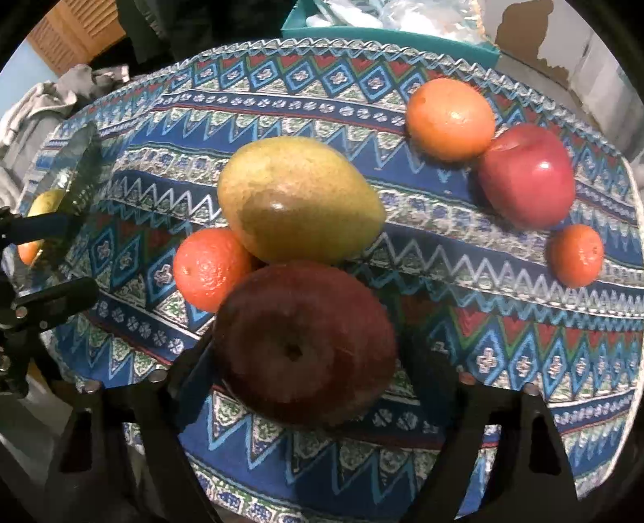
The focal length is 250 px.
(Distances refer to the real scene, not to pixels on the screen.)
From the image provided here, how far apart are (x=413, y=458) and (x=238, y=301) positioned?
0.12 metres

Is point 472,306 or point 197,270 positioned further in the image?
point 472,306

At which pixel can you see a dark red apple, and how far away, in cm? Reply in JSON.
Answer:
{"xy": [302, 343], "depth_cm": 7.7}

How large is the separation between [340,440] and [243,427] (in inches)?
2.08

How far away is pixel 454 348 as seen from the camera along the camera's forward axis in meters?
0.12

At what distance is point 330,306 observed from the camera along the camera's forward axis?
0.261 ft

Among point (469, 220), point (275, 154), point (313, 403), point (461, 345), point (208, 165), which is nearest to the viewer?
point (313, 403)

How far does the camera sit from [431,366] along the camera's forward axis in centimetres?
7.7

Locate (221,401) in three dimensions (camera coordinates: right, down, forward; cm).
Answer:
(-5.6, 8.0, 11.8)

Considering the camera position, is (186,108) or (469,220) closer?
(469,220)

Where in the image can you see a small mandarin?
(576, 254)

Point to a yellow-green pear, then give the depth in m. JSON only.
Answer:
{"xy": [298, 201], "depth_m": 0.095}

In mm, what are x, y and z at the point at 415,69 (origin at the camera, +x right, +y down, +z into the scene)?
(88, -175, 168)

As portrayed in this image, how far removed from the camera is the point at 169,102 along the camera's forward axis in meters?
0.19

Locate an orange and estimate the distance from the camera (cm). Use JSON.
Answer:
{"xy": [213, 270], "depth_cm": 10.6}

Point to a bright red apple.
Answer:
(528, 173)

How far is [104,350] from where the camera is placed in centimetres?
12.4

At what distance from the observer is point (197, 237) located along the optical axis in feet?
0.37

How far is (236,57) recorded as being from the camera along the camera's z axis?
194mm

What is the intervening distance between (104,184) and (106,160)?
0.223ft

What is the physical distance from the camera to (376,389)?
3.10 inches

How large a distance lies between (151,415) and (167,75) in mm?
388
